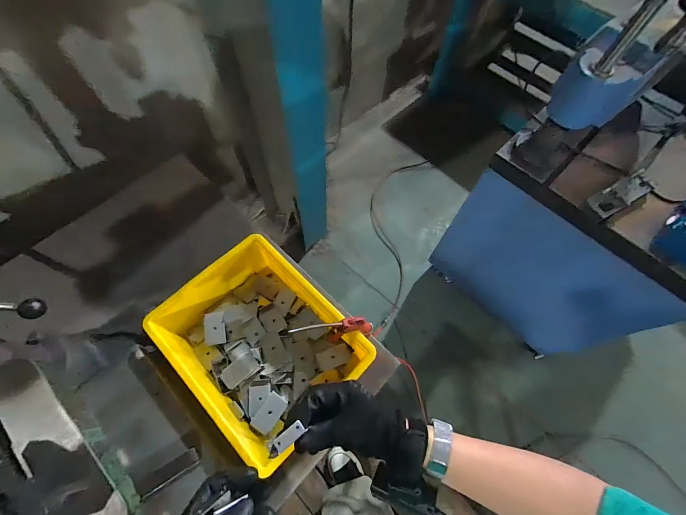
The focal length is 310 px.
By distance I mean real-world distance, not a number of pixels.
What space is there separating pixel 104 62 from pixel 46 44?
0.399 feet

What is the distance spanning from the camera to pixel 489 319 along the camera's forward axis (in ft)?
4.447

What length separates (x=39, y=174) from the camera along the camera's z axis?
934 millimetres

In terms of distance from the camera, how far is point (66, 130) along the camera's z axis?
0.899 metres

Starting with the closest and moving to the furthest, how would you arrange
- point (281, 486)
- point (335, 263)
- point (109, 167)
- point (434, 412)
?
point (281, 486), point (109, 167), point (434, 412), point (335, 263)

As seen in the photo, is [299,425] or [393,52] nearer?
[299,425]

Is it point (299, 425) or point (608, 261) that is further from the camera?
point (608, 261)

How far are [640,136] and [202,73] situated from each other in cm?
135.5

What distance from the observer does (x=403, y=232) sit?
1690mm

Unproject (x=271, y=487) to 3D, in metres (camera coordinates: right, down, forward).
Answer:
(-0.122, 0.387, 0.527)

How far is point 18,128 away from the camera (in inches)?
32.58

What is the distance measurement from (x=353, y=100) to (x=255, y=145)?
797 millimetres

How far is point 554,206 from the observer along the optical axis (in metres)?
0.814

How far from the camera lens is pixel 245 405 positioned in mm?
565

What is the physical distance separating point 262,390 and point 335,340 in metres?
0.163

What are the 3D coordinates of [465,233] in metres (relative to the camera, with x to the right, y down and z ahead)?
(0.470, -0.091, 1.196)

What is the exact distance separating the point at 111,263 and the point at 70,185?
1.860ft

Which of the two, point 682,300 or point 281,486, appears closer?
point 281,486

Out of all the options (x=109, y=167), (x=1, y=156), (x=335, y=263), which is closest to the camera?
(x=1, y=156)

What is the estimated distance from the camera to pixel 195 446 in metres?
0.514

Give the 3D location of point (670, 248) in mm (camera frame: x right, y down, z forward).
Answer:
(763, -22, 726)

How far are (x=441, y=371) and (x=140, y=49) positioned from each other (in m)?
1.554

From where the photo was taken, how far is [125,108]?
962 millimetres
